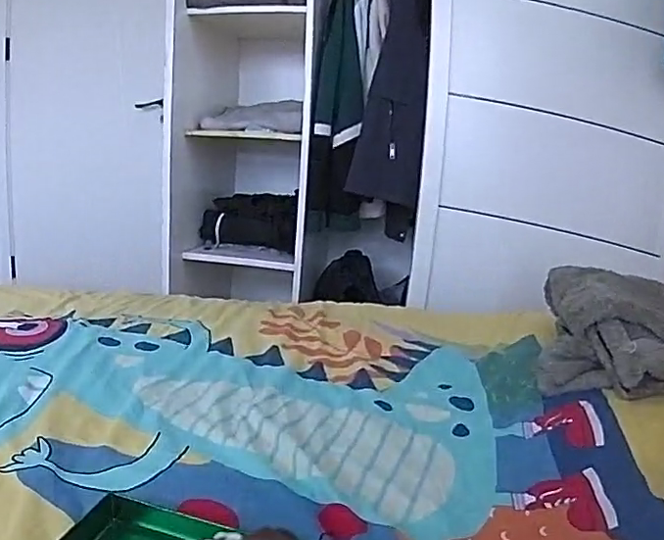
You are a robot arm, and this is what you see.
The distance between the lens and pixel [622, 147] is 1.4 metres.
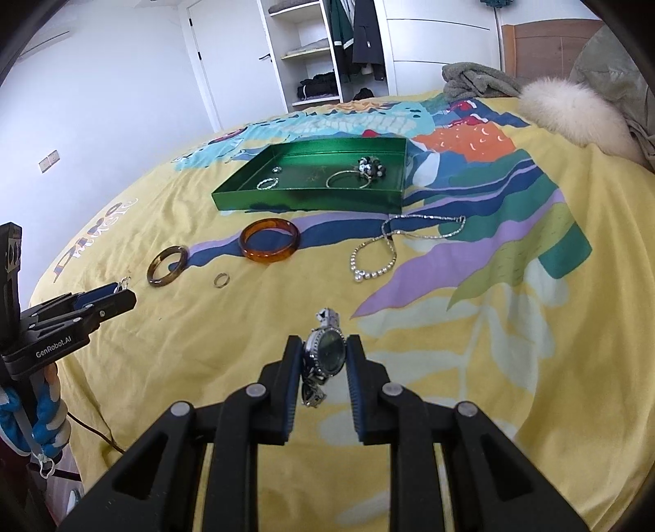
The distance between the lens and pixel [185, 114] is 1.8 metres.
